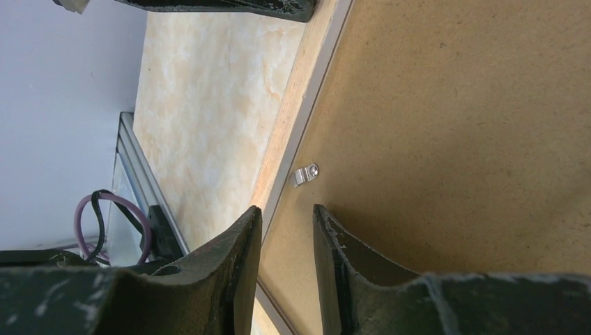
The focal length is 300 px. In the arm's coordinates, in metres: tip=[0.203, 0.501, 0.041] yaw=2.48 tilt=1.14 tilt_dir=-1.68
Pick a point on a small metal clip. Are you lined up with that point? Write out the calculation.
Small metal clip: pixel (304, 174)
Where the gripper would land, going straight down: (309, 209)
Gap right in the image ≈ -0.001 m
Gap up in the image ≈ 0.018 m
Image right, in the arm's axes = (cos(yaw), sin(yaw)) = (cos(2.48), sin(2.48)) = (-0.789, 0.614)
Image up, in the arm's axes = (-sin(yaw), cos(yaw)) = (-0.614, -0.789)
Move = gap right × image right + gap up × image up = -0.001 × (-0.789, 0.614) + 0.018 × (-0.614, -0.789) = (-0.010, -0.015) m
New position = tip + move = (0.203, 0.501) + (-0.010, -0.015) = (0.193, 0.486) m
Distance to move = √((-0.010)² + (-0.015)²) = 0.018 m
Lined up (within 0.02 m)? 0.018 < 0.02, so yes
